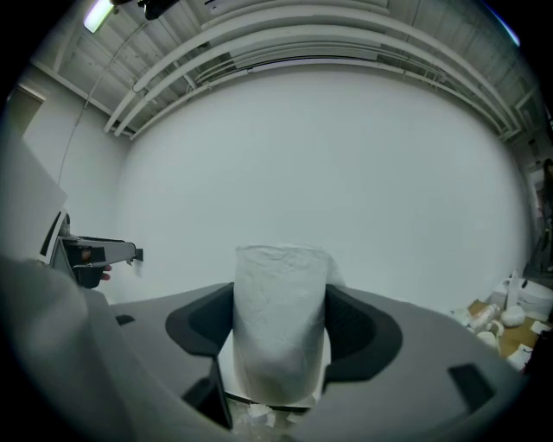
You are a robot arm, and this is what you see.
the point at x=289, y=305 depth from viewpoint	7 cm
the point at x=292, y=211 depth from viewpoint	53 cm
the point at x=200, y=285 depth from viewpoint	58 cm
